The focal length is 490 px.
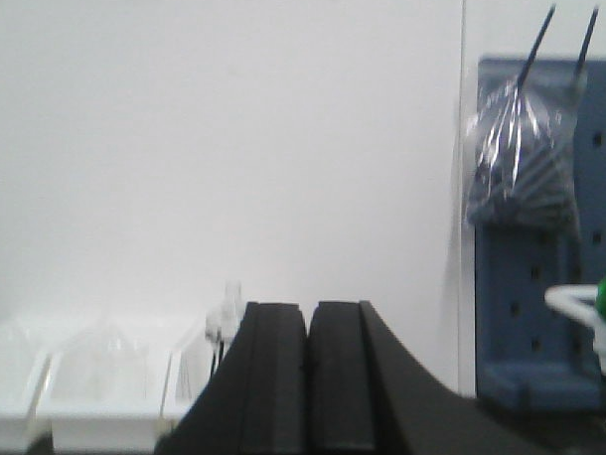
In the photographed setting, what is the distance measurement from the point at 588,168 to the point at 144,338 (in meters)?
0.801

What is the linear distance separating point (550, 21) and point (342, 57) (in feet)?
1.226

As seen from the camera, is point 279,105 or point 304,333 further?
point 279,105

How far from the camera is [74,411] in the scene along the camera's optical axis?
62.4 cm

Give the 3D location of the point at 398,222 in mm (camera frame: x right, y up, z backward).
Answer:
(167, 9, -857)

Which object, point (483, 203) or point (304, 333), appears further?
point (483, 203)

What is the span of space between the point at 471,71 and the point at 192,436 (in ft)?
2.921

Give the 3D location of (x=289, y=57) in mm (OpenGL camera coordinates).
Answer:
(-23, 296, -843)

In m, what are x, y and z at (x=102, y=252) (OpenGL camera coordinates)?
(-0.342, -0.043, -0.851)

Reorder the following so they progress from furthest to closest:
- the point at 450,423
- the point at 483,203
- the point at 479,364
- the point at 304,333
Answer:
the point at 479,364, the point at 483,203, the point at 304,333, the point at 450,423

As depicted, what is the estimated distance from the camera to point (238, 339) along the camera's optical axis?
0.097 m

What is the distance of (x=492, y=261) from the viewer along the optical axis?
83.2cm

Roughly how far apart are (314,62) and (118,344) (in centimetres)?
57.8

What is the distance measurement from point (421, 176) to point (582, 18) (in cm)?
40.0

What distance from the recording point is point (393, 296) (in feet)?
2.822

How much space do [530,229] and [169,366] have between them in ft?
2.002

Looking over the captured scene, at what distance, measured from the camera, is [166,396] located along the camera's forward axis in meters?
0.637

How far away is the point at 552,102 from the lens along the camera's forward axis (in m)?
0.804

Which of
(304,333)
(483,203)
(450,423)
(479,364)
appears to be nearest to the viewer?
(450,423)

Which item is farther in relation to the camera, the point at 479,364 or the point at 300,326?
the point at 479,364

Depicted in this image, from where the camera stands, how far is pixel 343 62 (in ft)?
2.773

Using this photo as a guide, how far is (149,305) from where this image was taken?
855mm

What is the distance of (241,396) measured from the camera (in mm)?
80
